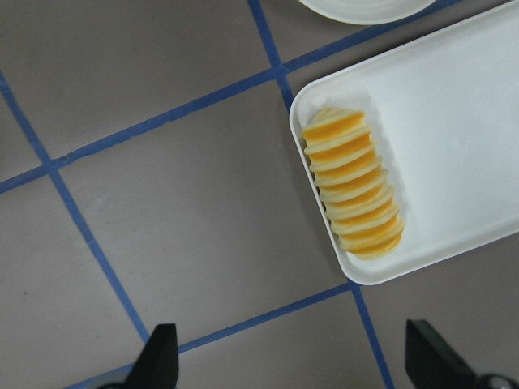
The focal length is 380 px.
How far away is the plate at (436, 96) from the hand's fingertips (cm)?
around 29.3 centimeters
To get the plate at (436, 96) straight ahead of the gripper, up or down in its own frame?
up
